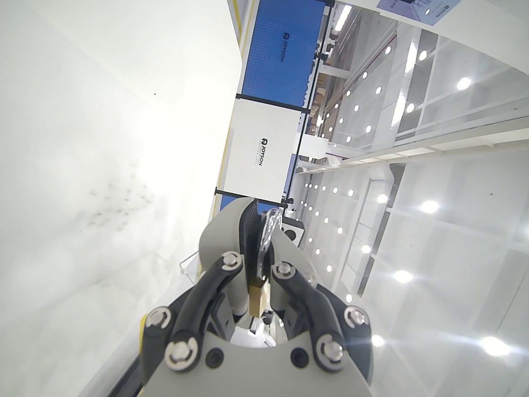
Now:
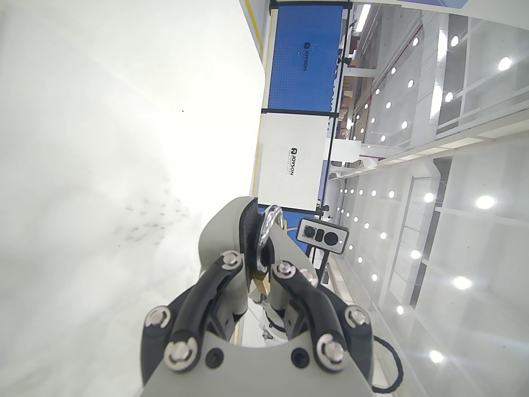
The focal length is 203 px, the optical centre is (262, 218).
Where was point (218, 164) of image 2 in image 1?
[188, 150]
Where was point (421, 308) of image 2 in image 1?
[367, 297]
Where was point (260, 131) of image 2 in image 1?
[232, 117]
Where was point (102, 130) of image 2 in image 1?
[70, 110]
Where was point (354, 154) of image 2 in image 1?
[321, 151]
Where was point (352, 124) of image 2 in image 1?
[322, 121]
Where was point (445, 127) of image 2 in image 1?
[403, 135]
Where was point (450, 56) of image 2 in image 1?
[416, 69]
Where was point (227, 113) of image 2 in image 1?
[200, 99]
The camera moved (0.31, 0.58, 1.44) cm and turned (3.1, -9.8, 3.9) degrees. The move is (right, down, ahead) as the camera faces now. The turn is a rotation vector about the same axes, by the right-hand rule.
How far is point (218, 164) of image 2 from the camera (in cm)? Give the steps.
In image 1: (188, 150)
Lens distortion: small
Without the rotation = (188, 150) rotated by (-3.1, 9.8, -3.9) degrees = (222, 169)
Parallax in y = 169 - 164 = 5 px, too small to triangulate
Depth by eye ~ 37.8 cm
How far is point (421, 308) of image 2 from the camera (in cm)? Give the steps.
In image 1: (367, 297)
Lens distortion: too large to triangulate
Depth by eye ~ 454.8 cm
